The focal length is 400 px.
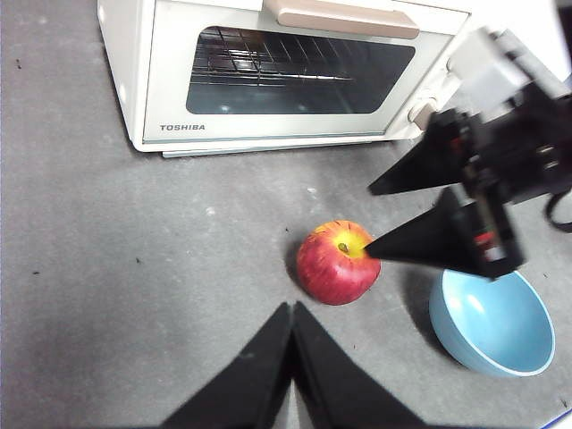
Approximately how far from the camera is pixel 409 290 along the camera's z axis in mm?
431

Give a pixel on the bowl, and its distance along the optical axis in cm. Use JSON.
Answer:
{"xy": [490, 322], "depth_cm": 42.3}

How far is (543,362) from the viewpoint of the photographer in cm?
34.4

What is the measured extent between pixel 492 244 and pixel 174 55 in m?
0.264

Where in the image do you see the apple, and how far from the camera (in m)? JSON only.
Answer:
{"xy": [338, 263], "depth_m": 0.337}

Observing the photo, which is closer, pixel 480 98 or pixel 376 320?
pixel 480 98

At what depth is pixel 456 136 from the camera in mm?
317

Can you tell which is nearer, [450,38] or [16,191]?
[16,191]

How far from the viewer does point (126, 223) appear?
1.181 ft

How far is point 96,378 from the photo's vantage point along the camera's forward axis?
0.934 ft

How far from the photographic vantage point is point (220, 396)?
0.246 feet

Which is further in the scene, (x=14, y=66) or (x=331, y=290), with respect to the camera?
(x=14, y=66)

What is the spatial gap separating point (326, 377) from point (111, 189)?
349 millimetres

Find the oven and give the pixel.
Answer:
(286, 76)

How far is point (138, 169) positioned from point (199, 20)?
167 mm

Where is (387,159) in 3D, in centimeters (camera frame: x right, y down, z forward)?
(12.7, -7.5, 54.7)

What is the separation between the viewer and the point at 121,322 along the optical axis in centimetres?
31.2

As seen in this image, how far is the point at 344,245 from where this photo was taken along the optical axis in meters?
0.348

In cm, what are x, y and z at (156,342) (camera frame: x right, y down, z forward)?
(-10.4, 9.8, 31.2)

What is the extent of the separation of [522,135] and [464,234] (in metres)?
0.078
